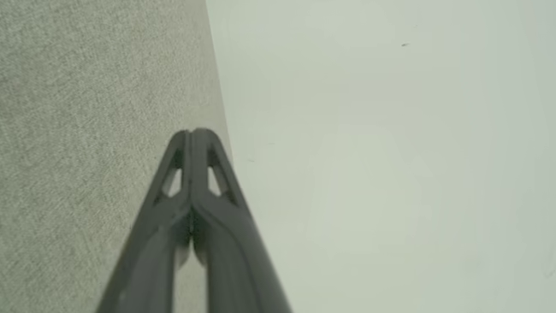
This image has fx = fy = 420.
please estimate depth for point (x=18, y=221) Estimated at 5.0 in.
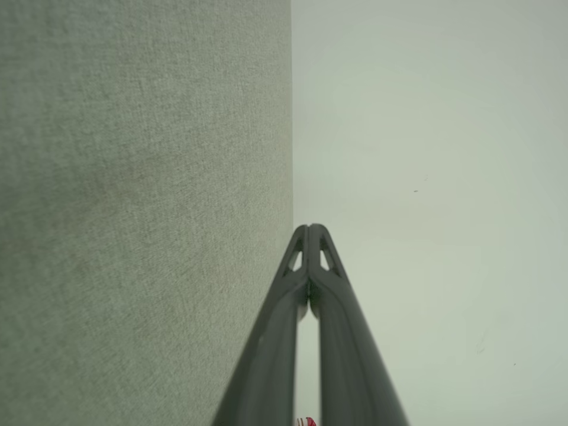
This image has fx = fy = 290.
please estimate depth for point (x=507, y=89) Estimated at 16.7 in.
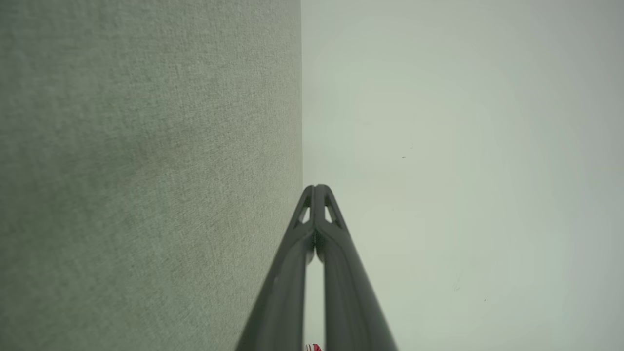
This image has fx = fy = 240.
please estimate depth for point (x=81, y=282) Estimated at 3.5 in.
